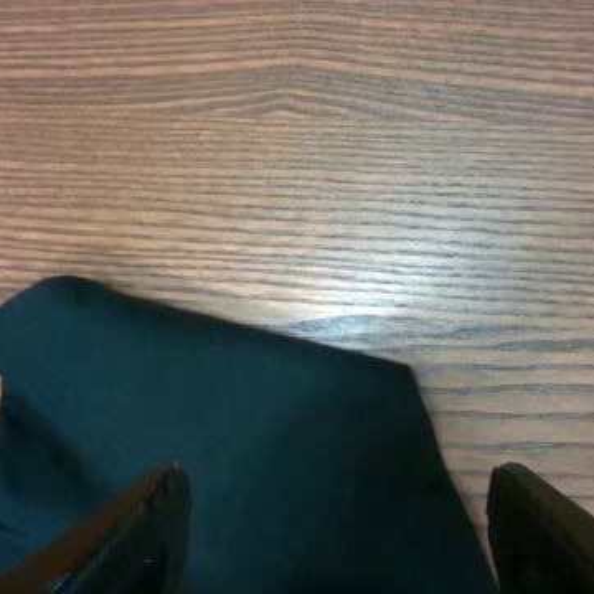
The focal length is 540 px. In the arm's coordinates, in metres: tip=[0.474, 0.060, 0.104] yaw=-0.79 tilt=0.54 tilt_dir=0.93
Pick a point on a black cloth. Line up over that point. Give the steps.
Black cloth: pixel (226, 431)
Where the gripper would land: (362, 420)
Offset right in the image: about -0.052 m
Offset up in the image: about -0.005 m
Image right, in the arm's axes = (cos(yaw), sin(yaw)) = (cos(-0.79), sin(-0.79)) = (0.704, -0.710)
Image up, in the arm's axes = (-sin(yaw), cos(yaw)) = (0.710, 0.704)
Move = offset right * image right + offset up * image up = -0.052 * (0.704, -0.710) + (-0.005) * (0.710, 0.704) = (-0.040, 0.033) m
Target = tip + move = (0.474, 0.060) + (-0.040, 0.033) = (0.434, 0.093) m
Length of the move = sqrt((-0.040)^2 + 0.033^2) = 0.052 m
Lined up before the move (within 0.02 m)? 0.052 >= 0.02, so no
